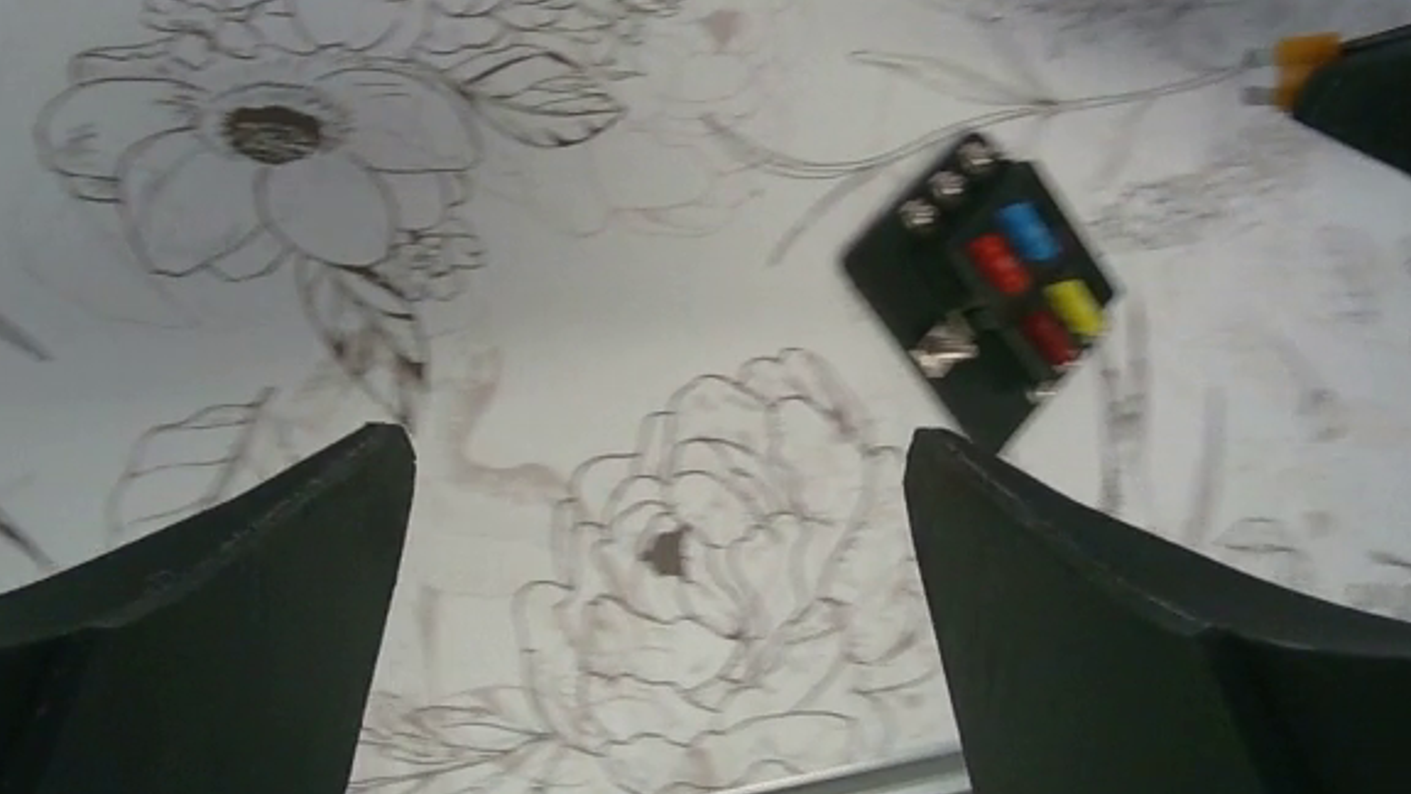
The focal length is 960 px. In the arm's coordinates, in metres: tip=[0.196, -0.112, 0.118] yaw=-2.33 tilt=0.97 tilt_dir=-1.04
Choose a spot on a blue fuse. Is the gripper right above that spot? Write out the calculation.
Blue fuse: pixel (1022, 226)
Where the gripper would land: (483, 411)
Gap right in the image ≈ 0.158 m
Gap up in the image ≈ 0.053 m
Image right, in the arm's axes = (cos(yaw), sin(yaw)) = (cos(-2.33), sin(-2.33)) = (-0.688, -0.725)
Image up, in the arm's axes = (-sin(yaw), cos(yaw)) = (0.725, -0.688)
Move = gap right × image right + gap up × image up = 0.158 × (-0.688, -0.725) + 0.053 × (0.725, -0.688) = (-0.070, -0.151) m
Target = tip + move = (0.196, -0.112) + (-0.070, -0.151) = (0.126, -0.263) m
Distance to move = √((-0.070)² + (-0.151)²) = 0.166 m
Lined up (within 0.02 m)? 0.166 ≥ 0.02, so no
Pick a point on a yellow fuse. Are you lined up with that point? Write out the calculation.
Yellow fuse: pixel (1071, 300)
Where the gripper would land: (483, 411)
Gap right in the image ≈ 0.176 m
Gap up in the image ≈ 0.031 m
Image right, in the arm's axes = (cos(yaw), sin(yaw)) = (cos(-2.33), sin(-2.33)) = (-0.688, -0.725)
Image up, in the arm's axes = (-sin(yaw), cos(yaw)) = (0.725, -0.688)
Move = gap right × image right + gap up × image up = 0.176 × (-0.688, -0.725) + 0.031 × (0.725, -0.688) = (-0.099, -0.149) m
Target = tip + move = (0.196, -0.112) + (-0.099, -0.149) = (0.097, -0.261) m
Distance to move = √((-0.099)² + (-0.149)²) = 0.179 m
Lined up (within 0.02 m)? 0.179 ≥ 0.02, so no
